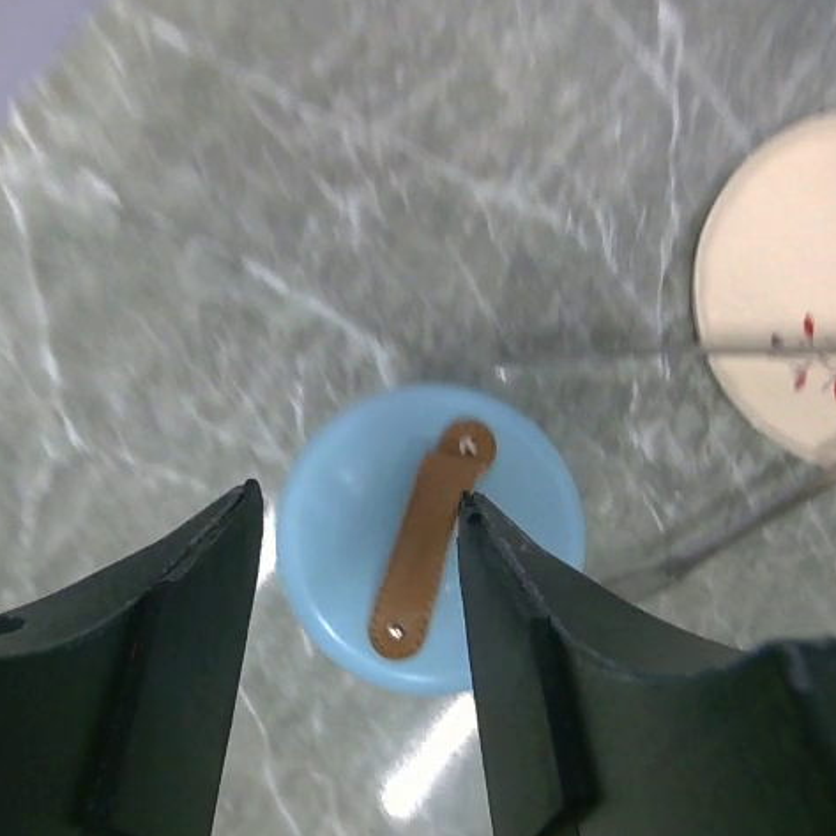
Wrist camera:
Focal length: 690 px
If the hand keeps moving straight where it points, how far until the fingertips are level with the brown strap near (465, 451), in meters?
0.06 meters along the approach axis.
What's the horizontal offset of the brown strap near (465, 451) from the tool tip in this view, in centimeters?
Something like 3 centimeters to the right.
